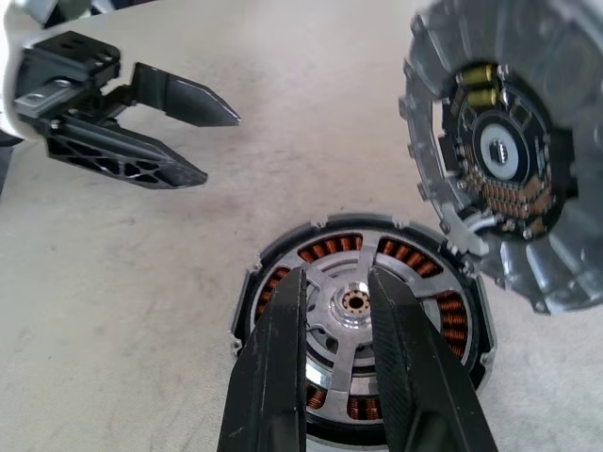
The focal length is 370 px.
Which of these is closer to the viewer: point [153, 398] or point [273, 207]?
Going with point [153, 398].
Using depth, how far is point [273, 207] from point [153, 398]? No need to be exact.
I get 11 cm.
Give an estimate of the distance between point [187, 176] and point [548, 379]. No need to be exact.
Best guess: 17 cm.
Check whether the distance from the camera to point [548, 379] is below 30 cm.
Yes.
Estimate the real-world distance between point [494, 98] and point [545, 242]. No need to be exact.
Looks like 4 cm.
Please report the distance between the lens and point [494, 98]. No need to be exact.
Somewhere near 9 cm.
